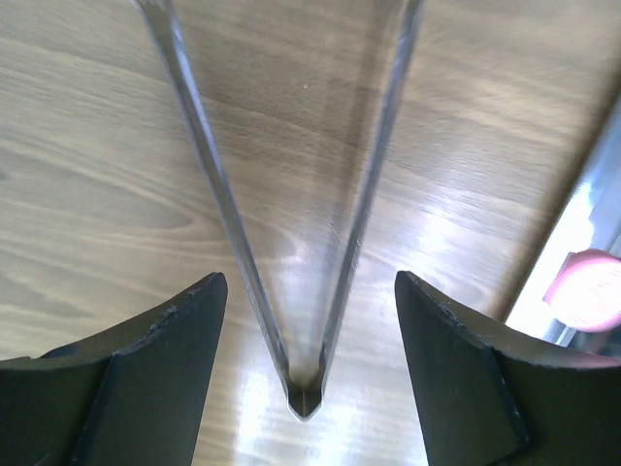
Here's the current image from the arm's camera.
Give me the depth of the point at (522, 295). 207 mm
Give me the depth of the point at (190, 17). 165 mm
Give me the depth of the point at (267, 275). 212 mm
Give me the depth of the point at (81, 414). 60 mm
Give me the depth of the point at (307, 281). 213 mm
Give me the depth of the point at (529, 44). 169 mm
